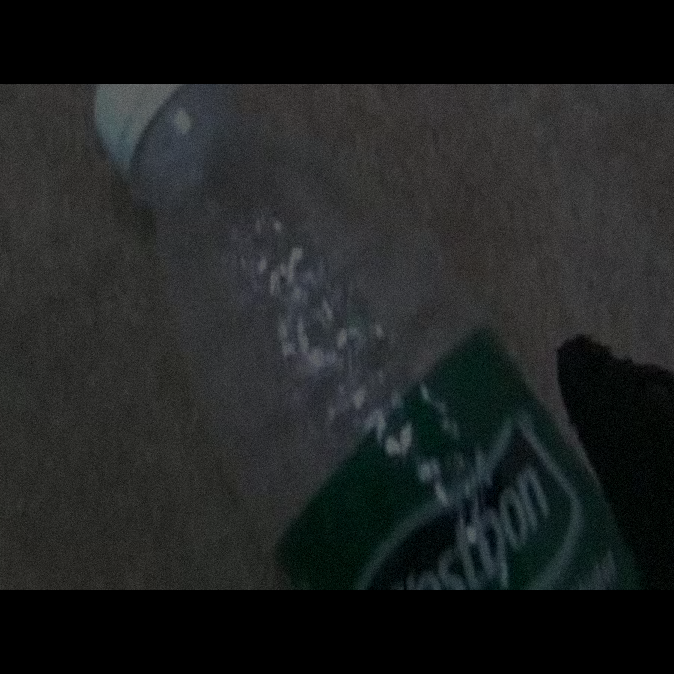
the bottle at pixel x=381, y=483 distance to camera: 13.5cm.
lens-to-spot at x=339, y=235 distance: 15.4cm.
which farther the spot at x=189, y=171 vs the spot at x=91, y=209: The spot at x=91, y=209.
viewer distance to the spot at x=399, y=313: 14.6cm.
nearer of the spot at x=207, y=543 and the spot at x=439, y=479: The spot at x=439, y=479.
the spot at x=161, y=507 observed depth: 17.6cm.
